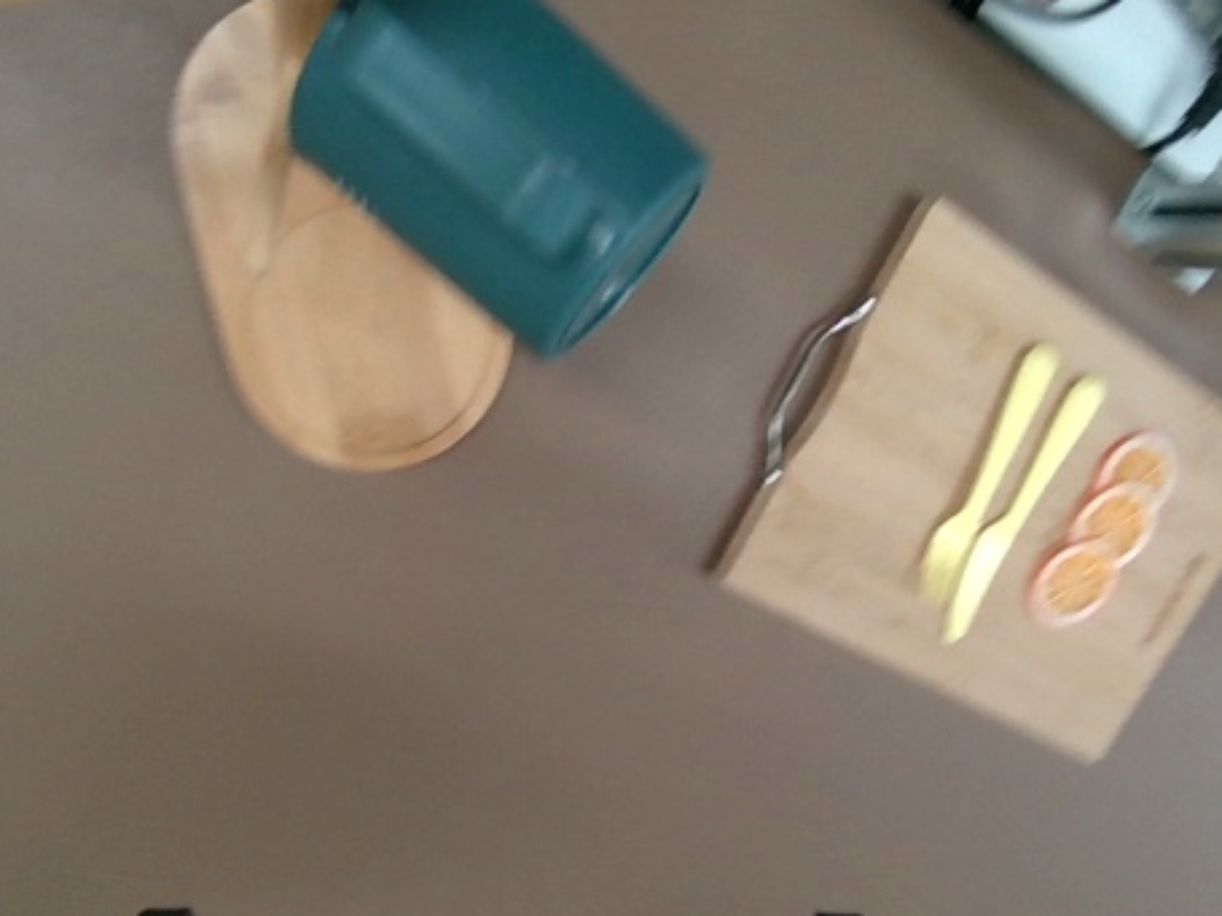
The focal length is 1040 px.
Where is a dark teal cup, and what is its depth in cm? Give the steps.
Position in the image: (492, 143)
Edge pixels: (404, 241), (577, 39)
Apparent span = √((577 − 404)² + (241 − 39)²) = 266 px
Actual span ≈ 7.2 cm
Depth = focal length × actual span ÷ apparent span = 1040 × 7.2 ÷ 266 = 28.2 cm
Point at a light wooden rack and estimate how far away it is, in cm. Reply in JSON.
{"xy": [334, 331], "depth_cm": 50.3}
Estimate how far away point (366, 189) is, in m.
0.294
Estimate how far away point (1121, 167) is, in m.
0.597
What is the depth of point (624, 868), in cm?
65.5
